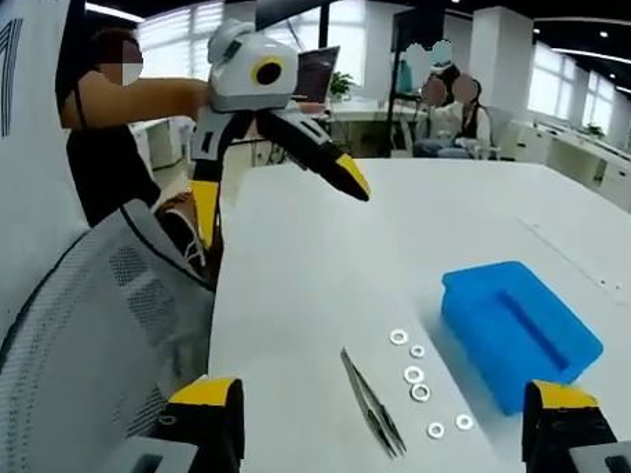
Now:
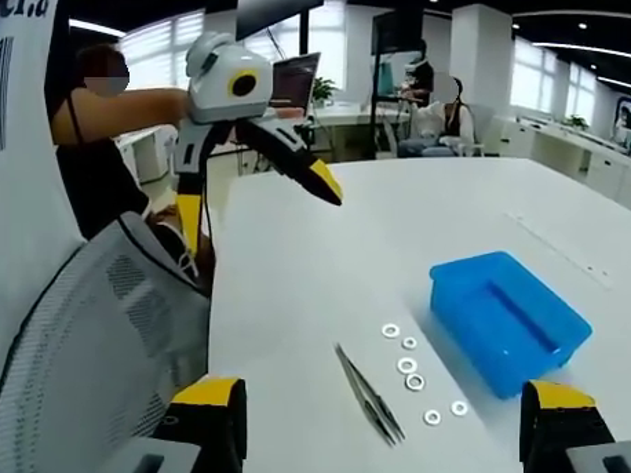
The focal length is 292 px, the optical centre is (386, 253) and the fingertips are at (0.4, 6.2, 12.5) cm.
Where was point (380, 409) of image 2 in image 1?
[383, 419]
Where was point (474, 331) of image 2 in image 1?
[485, 343]
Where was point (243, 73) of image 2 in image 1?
[268, 61]
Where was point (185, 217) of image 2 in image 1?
[200, 204]
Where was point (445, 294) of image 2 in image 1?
[457, 302]
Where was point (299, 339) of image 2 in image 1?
[304, 341]
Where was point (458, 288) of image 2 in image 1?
[470, 297]
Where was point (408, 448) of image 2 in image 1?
[410, 461]
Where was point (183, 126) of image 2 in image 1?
[202, 114]
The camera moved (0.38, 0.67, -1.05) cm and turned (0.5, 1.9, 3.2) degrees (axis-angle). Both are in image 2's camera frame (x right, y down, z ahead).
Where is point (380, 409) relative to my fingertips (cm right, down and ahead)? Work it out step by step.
Same point in image 1: (383, 419)
Lens distortion: too large to triangulate
Depth ≈ 23.4 cm
Right of the camera ≈ -0.5 cm
Down from the camera ≈ 13.8 cm
From the fingertips = (right, down, depth) - fingertips = (-0.5, 13.8, 23.4) - (0.4, 6.2, 12.5) = (-0.9, 7.6, 10.9) cm
Between the fingers? no
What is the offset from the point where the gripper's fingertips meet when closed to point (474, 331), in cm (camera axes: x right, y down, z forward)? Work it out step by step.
Same point in image 1: (485, 343)
Lens distortion: small
Corrected for the turn = (485, 343) rotated by (-0.5, -1.9, -3.2) degrees = (479, 339)
Disparity in y = 339 - 331 = 8 px, too small to triangulate
Depth ≈ 26.9 cm
Right of the camera ≈ 8.6 cm
Down from the camera ≈ 7.6 cm
From the fingertips = (right, down, depth) - fingertips = (8.6, 7.6, 26.9) - (0.4, 6.2, 12.5) = (8.2, 1.4, 14.4) cm
Between the fingers? no
